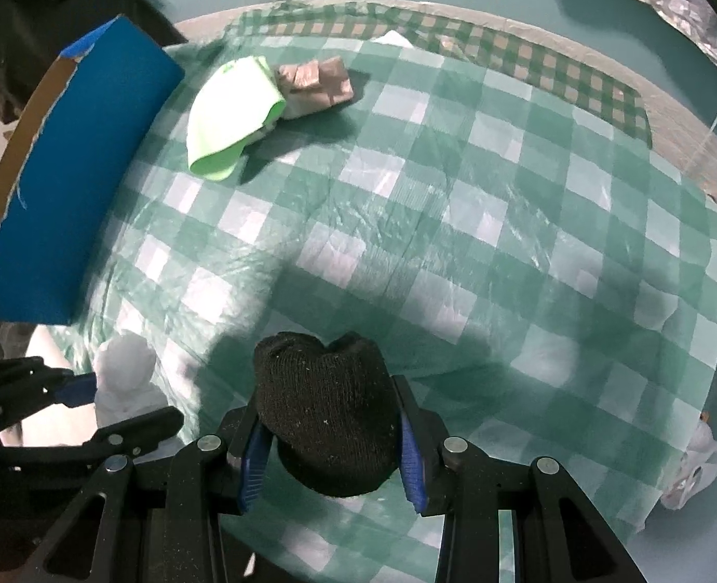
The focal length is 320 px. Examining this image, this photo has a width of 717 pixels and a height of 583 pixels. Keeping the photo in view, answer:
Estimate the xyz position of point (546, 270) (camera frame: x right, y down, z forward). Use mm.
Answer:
(108, -13, 161)

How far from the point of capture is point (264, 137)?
0.211 meters

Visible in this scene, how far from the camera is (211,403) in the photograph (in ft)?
0.627

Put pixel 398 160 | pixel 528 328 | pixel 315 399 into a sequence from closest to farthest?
pixel 315 399 → pixel 528 328 → pixel 398 160

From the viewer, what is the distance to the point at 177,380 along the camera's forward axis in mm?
199

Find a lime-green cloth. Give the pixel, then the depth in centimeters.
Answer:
[229, 118], 16.9 centimeters

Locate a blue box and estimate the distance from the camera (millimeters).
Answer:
[81, 185], 200 millimeters

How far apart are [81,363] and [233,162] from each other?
24.4 centimetres

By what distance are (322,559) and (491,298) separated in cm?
19.9

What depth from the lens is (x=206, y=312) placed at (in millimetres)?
201

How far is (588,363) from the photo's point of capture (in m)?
0.148

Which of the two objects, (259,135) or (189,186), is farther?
(189,186)

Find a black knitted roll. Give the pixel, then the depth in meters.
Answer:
(327, 414), 0.088 meters

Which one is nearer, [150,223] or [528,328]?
[528,328]

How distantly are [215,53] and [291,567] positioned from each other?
1.522 feet

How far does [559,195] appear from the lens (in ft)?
0.537

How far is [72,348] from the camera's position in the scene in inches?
8.99

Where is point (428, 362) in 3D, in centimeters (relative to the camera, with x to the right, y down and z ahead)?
(3.8, 3.8, 16.8)

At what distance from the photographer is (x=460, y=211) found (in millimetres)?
176

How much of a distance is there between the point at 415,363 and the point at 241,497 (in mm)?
123
